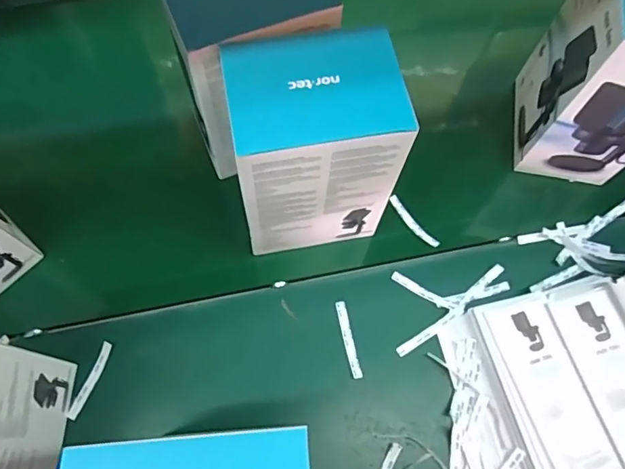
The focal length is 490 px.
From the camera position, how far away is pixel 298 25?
0.451 meters

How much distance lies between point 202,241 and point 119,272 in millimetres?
117

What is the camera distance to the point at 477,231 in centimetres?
77.8

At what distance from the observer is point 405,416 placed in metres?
0.527

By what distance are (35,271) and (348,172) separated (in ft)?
1.314

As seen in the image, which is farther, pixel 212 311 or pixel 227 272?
pixel 227 272

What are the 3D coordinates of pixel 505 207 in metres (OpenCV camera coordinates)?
(0.278, -0.039, 0.717)

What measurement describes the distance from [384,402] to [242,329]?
17.7 centimetres

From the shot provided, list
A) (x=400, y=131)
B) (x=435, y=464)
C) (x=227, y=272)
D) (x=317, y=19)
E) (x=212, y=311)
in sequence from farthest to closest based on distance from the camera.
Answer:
(x=227, y=272) > (x=212, y=311) > (x=435, y=464) > (x=317, y=19) > (x=400, y=131)

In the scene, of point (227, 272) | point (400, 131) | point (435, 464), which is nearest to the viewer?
point (400, 131)

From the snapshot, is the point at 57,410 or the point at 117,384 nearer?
the point at 57,410

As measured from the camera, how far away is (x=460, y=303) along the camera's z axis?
1.868 ft

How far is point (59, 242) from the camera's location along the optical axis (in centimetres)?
58.2

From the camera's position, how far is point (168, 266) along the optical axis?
67.0 centimetres

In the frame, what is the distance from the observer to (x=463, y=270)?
58.9 centimetres

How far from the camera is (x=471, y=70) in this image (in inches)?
66.20

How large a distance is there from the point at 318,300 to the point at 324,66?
0.874 feet

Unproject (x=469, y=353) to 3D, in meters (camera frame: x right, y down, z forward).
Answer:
(0.172, 0.130, 0.543)

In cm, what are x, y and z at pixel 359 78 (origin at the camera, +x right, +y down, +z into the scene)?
(3.9, -13.0, 41.0)

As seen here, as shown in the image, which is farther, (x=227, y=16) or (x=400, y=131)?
(x=227, y=16)

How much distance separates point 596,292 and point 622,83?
0.215m

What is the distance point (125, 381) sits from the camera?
0.539 meters

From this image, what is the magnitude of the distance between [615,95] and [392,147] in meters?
0.256
